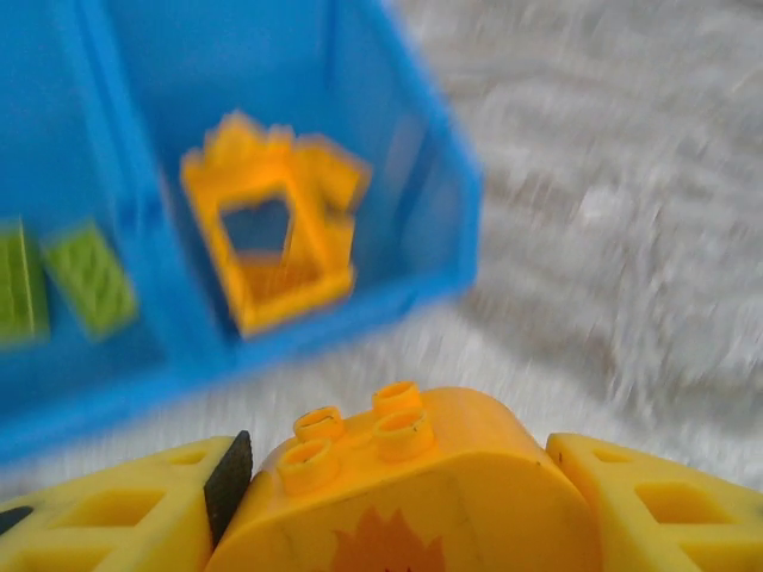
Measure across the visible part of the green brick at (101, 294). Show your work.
Physical size ≈ 6.6 cm
Endpoints: (65, 236), (121, 327)
Size in the image = √((121 - 65)² + (327 - 236)²) = 107 px
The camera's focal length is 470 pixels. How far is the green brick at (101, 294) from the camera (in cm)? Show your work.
Depth = focal length × physical size / size in the image = 470 × 6.6 / 107 = 29.0 cm
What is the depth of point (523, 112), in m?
0.390
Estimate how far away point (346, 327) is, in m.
0.252
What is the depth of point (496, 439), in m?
0.071
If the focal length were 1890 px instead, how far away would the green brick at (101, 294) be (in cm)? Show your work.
Depth = focal length × physical size / size in the image = 1890 × 6.6 / 107 = 116.6 cm
